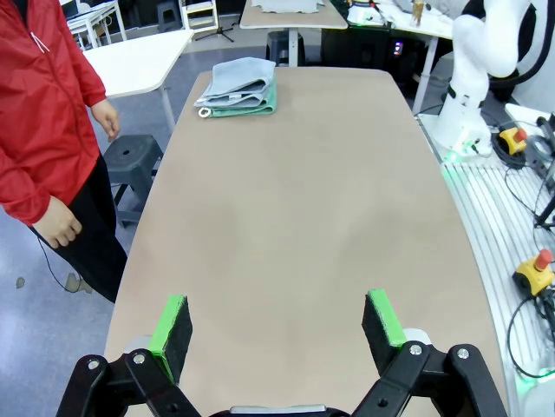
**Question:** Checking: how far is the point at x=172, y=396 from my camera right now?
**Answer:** 7.5 cm.

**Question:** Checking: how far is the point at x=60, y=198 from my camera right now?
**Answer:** 58.0 cm.

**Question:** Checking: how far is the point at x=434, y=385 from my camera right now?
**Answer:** 9.0 cm.

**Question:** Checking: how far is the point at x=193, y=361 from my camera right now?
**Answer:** 38.7 cm.

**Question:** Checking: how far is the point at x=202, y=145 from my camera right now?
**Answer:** 67.2 cm.

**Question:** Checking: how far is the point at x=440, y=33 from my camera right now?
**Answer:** 151.2 cm.

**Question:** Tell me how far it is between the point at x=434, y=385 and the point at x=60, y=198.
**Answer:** 73.0 cm.

